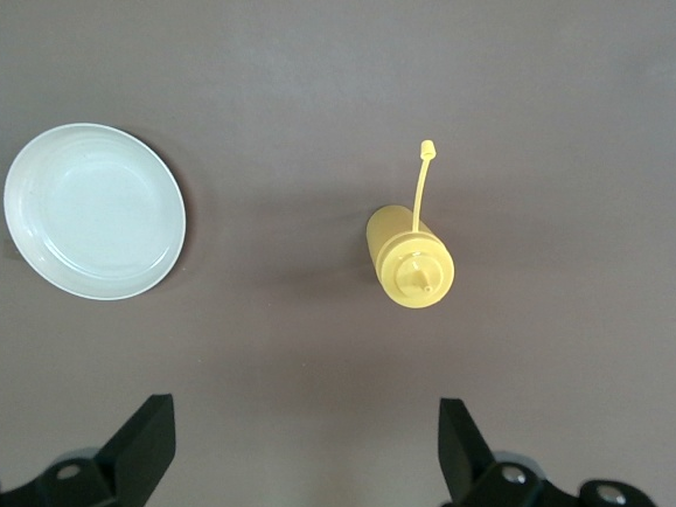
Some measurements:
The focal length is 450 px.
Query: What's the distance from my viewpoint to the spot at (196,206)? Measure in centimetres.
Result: 51.9 centimetres
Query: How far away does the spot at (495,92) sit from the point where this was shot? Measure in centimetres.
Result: 49.2 centimetres
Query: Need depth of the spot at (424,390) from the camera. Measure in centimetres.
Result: 58.5 centimetres
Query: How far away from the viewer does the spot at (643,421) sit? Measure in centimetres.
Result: 60.1 centimetres
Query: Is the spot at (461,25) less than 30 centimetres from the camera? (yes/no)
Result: no
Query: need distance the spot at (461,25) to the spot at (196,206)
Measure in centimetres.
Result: 35.3 centimetres
